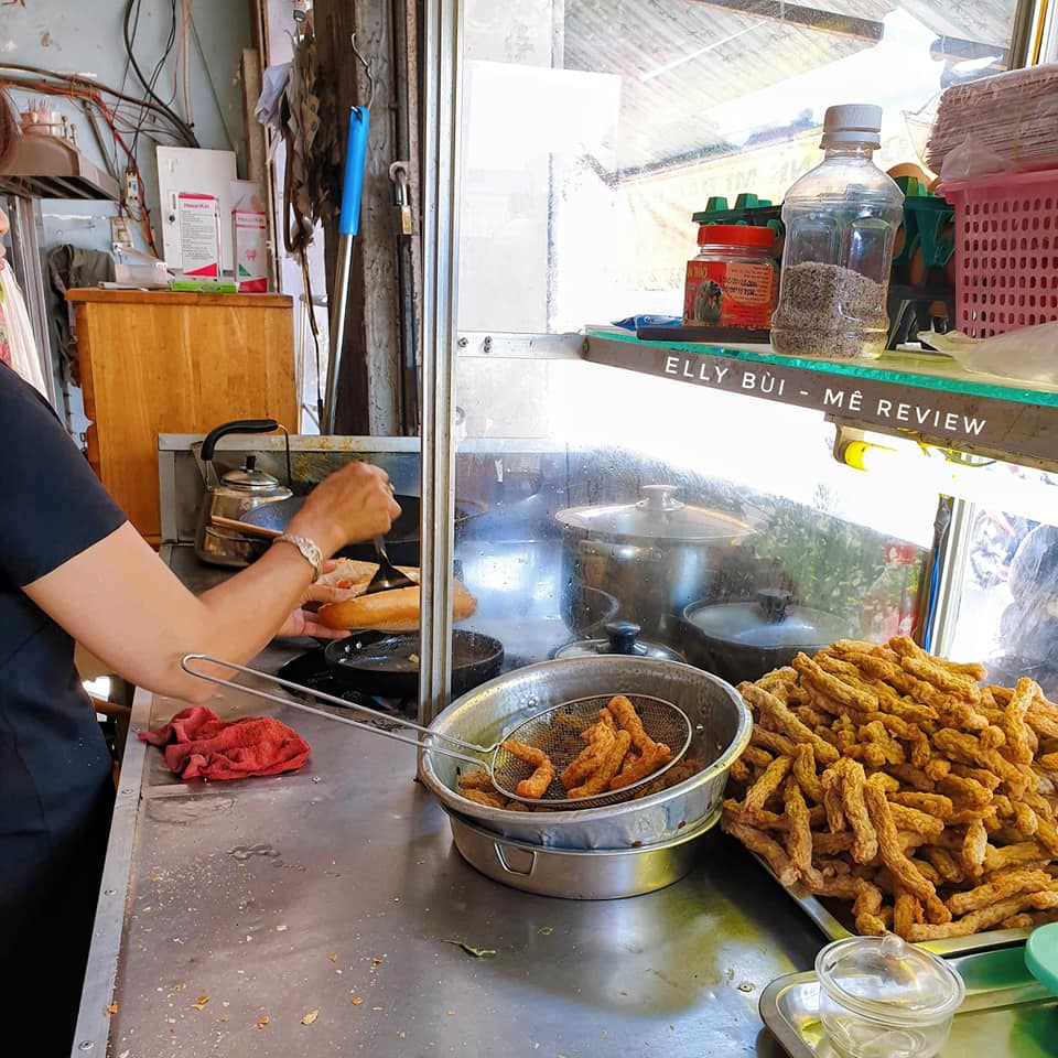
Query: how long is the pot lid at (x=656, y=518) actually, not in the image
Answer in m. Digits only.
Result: 0.24
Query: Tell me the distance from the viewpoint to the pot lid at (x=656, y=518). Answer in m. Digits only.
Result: 1.72
